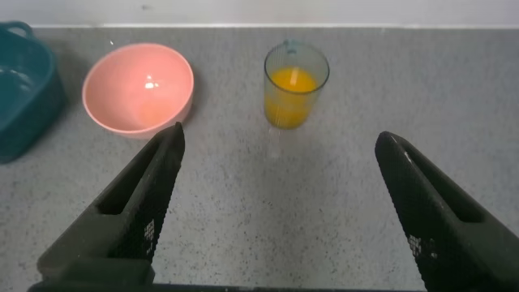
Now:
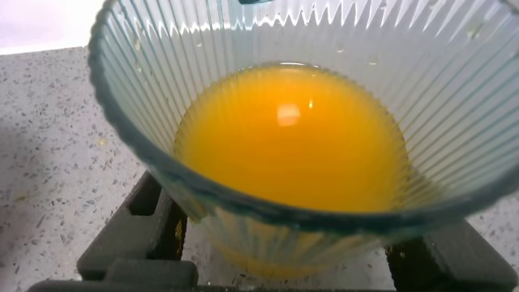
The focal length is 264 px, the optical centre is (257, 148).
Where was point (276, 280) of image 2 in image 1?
[281, 128]
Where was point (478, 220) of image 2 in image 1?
[359, 125]
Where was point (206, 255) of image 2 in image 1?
[260, 118]
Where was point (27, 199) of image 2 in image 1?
[200, 91]
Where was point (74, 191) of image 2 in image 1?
[215, 91]
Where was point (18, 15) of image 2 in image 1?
[189, 12]
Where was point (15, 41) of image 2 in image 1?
[182, 22]
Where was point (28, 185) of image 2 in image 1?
[199, 86]
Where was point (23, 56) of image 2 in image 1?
[185, 29]
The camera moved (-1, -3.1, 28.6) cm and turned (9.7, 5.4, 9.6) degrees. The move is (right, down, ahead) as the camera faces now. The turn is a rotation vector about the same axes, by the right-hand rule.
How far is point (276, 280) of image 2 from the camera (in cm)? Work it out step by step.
Match in image 1: (281, 128)
Lens distortion: small
Corrected for the turn = (281, 128) rotated by (-9.7, -5.4, -9.6) degrees = (256, 171)
Disparity in y = 171 − 280 = -109 px
Pixels from centre = 171 − 148 = 23 px
Depth = (focal length × move down − pixels from centre × move ahead) / disparity = (264 × (-3.1) − 23 × 28.6) / (-109) = (-818.4 − 657.8) / (-109) = -1476.2 / (-109) = 13.5 cm
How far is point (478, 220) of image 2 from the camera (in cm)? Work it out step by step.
Match in image 1: (359, 125)
Lens distortion: small
Corrected for the turn = (359, 125) rotated by (-9.7, -5.4, -9.6) degrees = (330, 156)
Disparity in x = 330 − 478 = -148 px
Pixels from centre = 330 − 257 = 73 px
Depth = (focal length × move right − pixels from centre × move ahead) / disparity = (264 × (-1) − 73 × 28.6) / (-148) = (-264 − 2087.8) / (-148) = -2351.8 / (-148) = 15.9 cm
